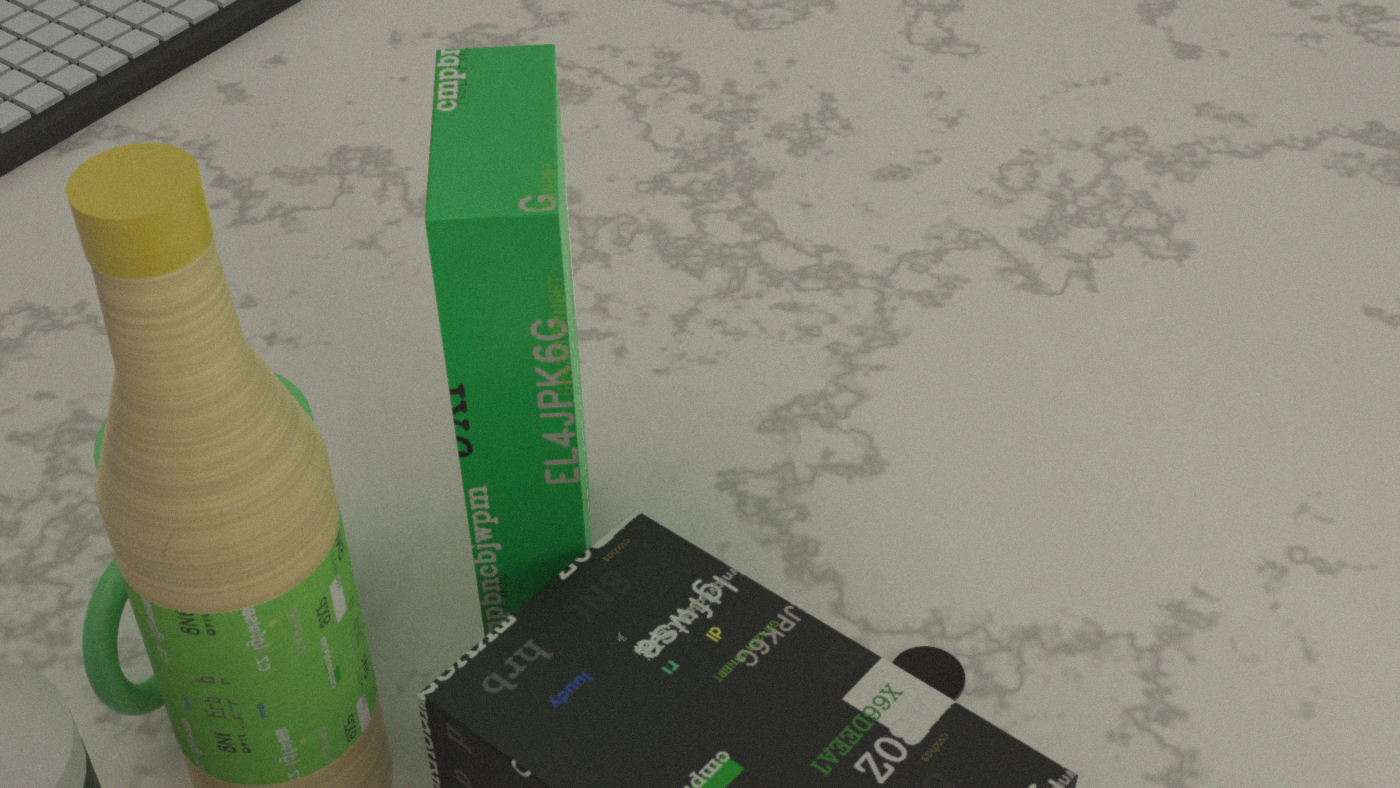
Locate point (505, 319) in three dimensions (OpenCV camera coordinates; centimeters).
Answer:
(-5.4, -2.1, 50.5)

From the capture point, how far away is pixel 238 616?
47.5 cm

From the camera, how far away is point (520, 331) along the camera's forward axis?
50.8cm

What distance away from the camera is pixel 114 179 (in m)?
0.42

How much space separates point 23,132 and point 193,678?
414mm

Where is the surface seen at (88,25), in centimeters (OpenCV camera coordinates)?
(-29.6, -17.8, 88.1)

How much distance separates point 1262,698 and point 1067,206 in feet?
0.88

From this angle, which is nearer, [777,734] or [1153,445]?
[777,734]

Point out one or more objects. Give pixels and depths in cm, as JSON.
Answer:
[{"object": "bottle", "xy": [220, 501], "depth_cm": 45.3}]

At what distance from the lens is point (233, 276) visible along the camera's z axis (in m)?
0.76

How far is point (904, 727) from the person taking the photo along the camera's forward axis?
1.679 feet

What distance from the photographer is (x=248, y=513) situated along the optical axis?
458 mm

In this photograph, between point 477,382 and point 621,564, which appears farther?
point 621,564

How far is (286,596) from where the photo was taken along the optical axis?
47.9 centimetres

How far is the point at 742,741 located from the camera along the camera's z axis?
50.9 cm

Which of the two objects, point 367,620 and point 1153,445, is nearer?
point 367,620

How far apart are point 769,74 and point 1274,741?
420 mm

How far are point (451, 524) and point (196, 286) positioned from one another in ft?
0.79
